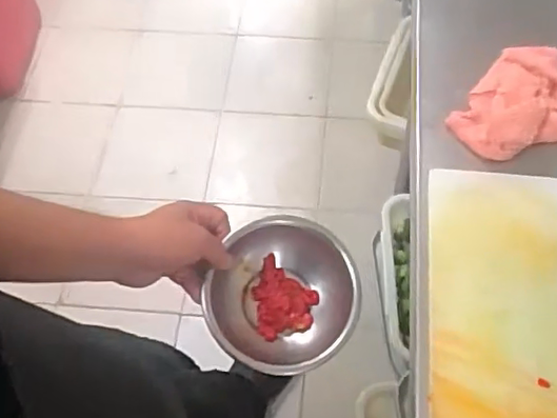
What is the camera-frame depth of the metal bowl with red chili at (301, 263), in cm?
62.5
